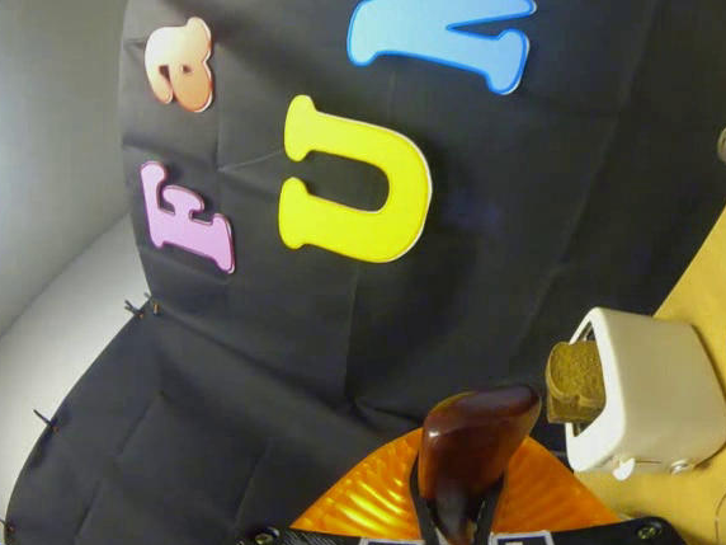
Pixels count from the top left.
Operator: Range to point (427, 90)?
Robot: Approximately 577 mm.
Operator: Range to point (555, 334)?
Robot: Approximately 718 mm.
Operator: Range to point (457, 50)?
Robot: Approximately 518 mm.
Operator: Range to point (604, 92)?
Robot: Approximately 460 mm.
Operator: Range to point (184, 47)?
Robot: Approximately 709 mm.
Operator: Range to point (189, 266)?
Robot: Approximately 984 mm.
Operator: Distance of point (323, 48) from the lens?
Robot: 602 mm.
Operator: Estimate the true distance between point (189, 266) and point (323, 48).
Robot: My estimate is 667 mm.
